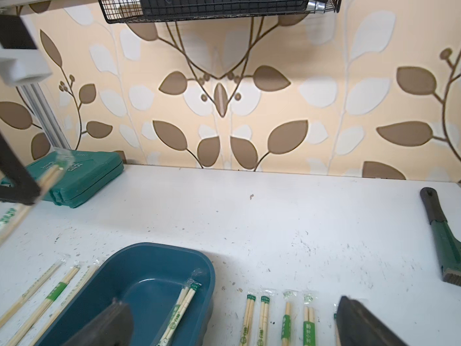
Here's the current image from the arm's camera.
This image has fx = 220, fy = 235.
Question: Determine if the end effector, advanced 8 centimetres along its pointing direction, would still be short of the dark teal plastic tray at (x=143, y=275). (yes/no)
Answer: Yes

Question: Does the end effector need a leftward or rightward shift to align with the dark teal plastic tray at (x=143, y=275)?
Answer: left

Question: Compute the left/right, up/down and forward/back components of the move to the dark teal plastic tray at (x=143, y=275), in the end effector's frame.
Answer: Left by 14.0 centimetres / down by 17.8 centimetres / forward by 19.3 centimetres

